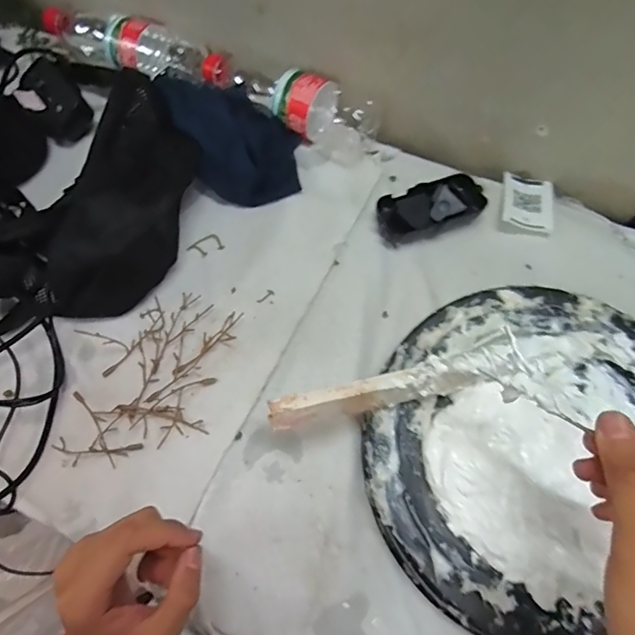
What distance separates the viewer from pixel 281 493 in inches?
15.94

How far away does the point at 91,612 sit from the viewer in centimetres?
28.3

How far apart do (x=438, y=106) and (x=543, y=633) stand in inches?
18.53

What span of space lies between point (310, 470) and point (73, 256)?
28.1 centimetres

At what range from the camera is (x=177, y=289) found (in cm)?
48.0

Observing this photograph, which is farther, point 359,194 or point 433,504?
point 359,194

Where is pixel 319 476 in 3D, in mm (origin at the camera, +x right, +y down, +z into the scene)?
(2, 135, 407)

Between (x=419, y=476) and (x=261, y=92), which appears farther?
(x=261, y=92)

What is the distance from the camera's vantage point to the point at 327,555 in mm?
379

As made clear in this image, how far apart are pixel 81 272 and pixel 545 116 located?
0.470 meters

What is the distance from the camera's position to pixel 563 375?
408 mm

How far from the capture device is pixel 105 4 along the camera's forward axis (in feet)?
1.879

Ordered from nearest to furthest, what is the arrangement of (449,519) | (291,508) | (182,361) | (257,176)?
(449,519) < (291,508) < (182,361) < (257,176)

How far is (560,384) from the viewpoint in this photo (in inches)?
15.89

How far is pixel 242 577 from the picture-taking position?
379 mm

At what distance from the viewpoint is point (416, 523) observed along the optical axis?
13.86 inches

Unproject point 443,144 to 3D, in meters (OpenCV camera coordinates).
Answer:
(0.141, -0.193, 0.536)

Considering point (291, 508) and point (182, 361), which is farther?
point (182, 361)

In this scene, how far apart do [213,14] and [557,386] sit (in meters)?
0.536

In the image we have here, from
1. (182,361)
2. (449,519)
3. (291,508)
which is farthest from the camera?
(182,361)

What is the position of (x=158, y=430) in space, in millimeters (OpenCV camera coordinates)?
(-141, 101, 426)

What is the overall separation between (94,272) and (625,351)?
469 millimetres

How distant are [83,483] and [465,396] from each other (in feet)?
1.100
